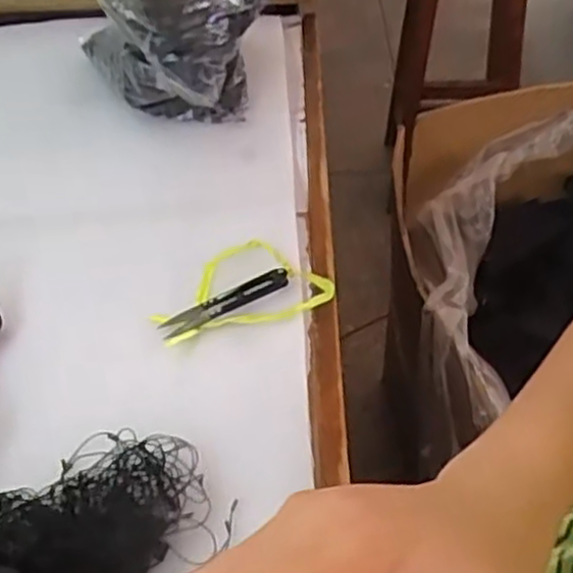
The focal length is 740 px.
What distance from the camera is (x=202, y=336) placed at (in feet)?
1.783

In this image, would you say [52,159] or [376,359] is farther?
[376,359]

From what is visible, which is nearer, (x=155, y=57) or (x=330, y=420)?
(x=330, y=420)

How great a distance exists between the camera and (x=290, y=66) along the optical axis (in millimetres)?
800

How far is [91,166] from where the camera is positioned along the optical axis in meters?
0.688

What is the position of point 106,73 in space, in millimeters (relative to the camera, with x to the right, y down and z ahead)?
(-174, -205, 748)

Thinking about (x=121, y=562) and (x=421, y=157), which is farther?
(x=421, y=157)

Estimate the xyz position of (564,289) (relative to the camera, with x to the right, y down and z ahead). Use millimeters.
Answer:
(449, 5, 1185)

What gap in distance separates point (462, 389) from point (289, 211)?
263mm

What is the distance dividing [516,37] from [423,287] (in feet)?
3.080

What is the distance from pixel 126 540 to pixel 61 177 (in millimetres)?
374

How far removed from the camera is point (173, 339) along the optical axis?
1.764 ft

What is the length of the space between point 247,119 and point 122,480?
391 mm

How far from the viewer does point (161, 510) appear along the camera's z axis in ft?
1.427

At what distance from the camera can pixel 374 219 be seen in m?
1.736

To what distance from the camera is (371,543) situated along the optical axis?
0.608 ft

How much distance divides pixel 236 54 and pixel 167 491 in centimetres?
44.7

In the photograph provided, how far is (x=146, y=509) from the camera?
0.433 metres

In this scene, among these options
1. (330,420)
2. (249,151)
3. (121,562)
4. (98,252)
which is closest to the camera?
(121,562)

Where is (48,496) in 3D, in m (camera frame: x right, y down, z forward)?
(-0.144, 0.127, 0.449)

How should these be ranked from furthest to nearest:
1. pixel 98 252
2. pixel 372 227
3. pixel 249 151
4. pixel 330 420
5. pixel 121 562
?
1. pixel 372 227
2. pixel 249 151
3. pixel 98 252
4. pixel 330 420
5. pixel 121 562

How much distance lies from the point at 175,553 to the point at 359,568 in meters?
0.258

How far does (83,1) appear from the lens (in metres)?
0.834
